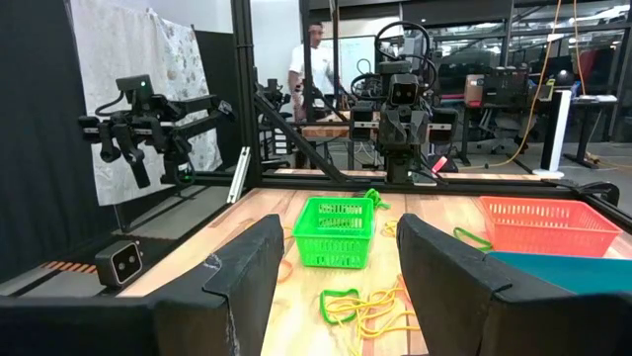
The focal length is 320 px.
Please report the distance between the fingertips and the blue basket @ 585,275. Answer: 371 millimeters
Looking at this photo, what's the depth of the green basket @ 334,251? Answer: 442 millimeters
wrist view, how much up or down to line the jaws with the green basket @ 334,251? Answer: 197 millimeters down
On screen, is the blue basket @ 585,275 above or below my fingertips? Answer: below
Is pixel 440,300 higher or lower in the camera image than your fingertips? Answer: lower
